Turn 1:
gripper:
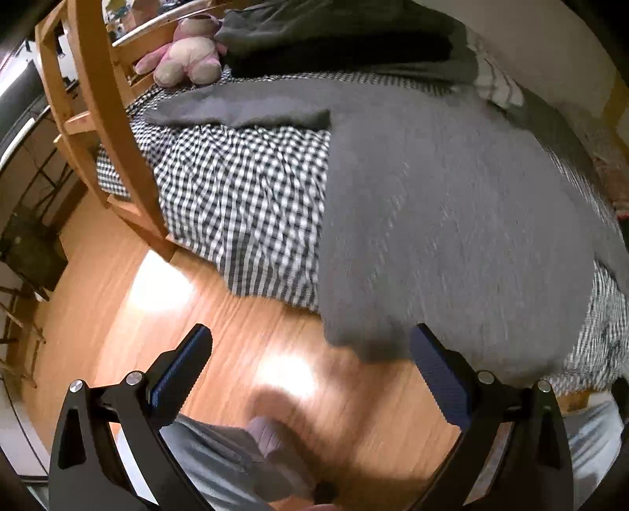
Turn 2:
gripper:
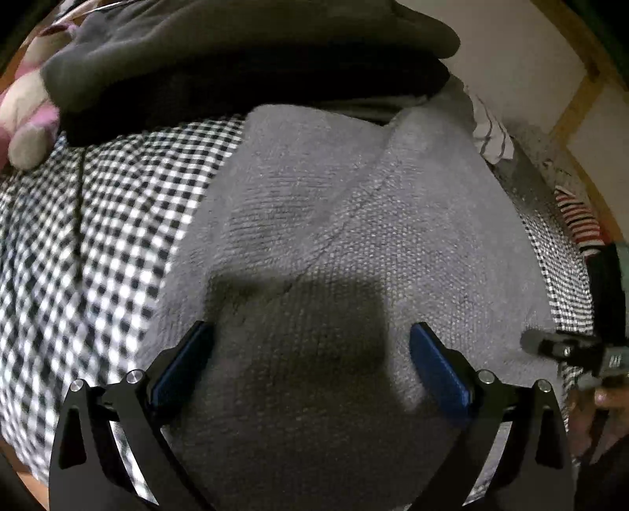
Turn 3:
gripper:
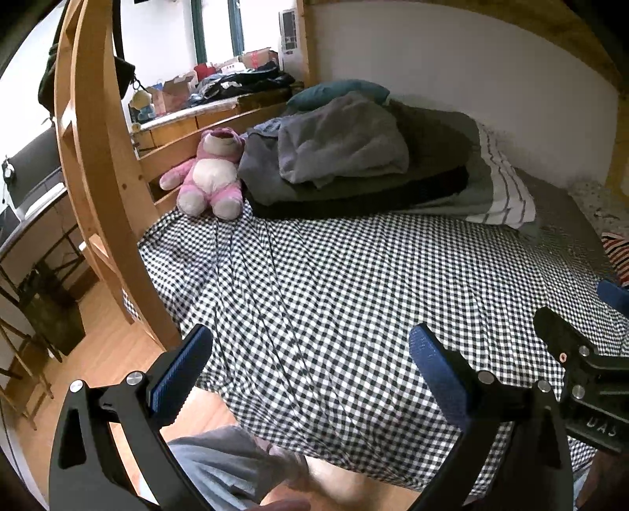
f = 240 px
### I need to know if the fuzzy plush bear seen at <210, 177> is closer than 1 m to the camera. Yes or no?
Yes.

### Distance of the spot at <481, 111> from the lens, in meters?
0.847

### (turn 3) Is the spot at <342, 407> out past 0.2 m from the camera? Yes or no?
Yes.

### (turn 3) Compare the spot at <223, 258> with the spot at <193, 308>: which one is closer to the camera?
spot at <193, 308>

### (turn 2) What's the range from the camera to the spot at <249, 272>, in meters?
0.115

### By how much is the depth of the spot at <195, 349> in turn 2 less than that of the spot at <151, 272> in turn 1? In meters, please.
0.702

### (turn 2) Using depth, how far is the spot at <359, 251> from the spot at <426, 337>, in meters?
0.055

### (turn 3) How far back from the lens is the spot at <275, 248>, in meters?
0.544

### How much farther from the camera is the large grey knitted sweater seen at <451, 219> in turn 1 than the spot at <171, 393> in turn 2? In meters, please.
0.198

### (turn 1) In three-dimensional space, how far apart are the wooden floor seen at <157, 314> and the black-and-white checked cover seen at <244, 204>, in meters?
0.677

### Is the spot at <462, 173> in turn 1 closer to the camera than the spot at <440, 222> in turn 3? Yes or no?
Yes.

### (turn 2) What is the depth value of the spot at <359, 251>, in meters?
0.124

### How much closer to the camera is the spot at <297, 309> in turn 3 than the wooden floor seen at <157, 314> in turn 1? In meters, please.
0.293

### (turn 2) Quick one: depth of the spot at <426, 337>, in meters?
0.090

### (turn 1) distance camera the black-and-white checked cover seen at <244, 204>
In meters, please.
0.300

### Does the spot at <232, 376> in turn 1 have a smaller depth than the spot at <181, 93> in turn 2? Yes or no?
No.

